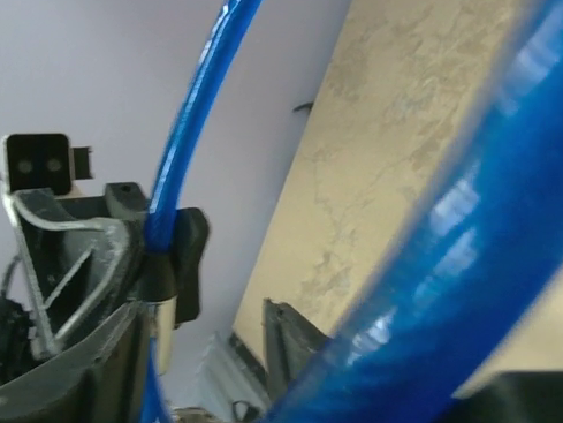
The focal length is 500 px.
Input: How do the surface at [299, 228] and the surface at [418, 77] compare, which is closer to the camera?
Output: The surface at [418, 77].
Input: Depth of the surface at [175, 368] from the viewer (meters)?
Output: 0.808 m.
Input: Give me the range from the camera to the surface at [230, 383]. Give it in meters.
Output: 0.718 m.
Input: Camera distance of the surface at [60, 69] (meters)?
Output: 0.659 m.
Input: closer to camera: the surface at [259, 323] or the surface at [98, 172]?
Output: The surface at [259, 323].
